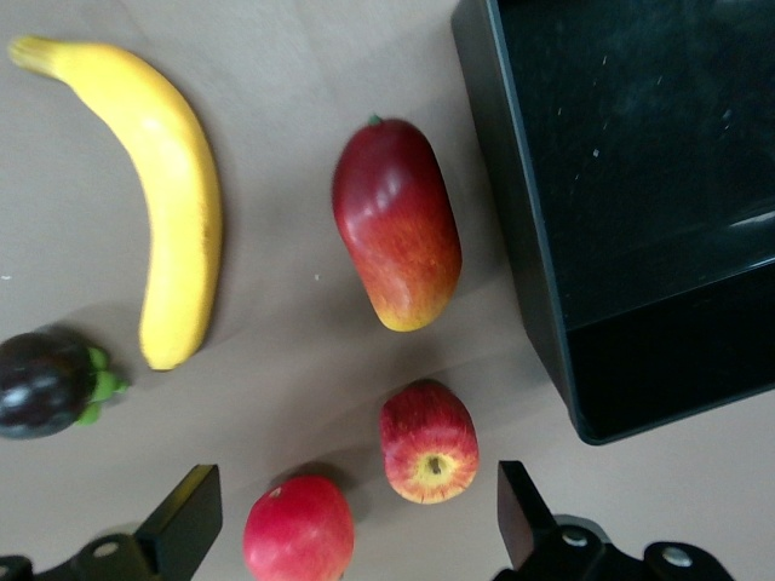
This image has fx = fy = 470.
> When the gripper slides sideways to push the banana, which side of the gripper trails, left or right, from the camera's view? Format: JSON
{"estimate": "right"}
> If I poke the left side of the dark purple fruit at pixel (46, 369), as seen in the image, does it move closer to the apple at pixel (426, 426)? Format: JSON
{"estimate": "yes"}
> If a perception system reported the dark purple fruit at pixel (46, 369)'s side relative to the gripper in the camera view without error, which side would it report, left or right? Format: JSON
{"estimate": "left"}
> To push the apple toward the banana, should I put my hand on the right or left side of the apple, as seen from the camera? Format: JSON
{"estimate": "right"}
